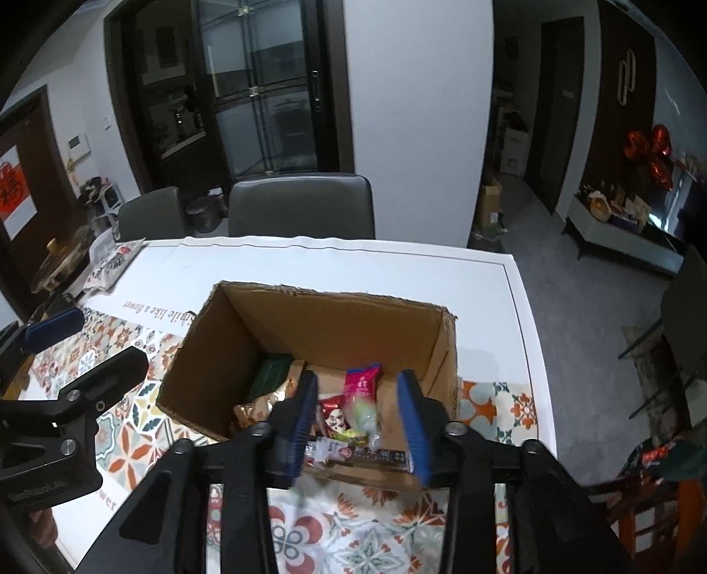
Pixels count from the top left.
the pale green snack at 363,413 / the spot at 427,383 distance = 7.7 centimetres
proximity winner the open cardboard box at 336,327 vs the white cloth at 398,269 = The open cardboard box
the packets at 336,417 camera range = 27.7 centimetres
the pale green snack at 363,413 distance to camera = 27.3 centimetres
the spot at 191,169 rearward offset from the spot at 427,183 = 66.0 centimetres
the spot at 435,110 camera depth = 88.8 centimetres
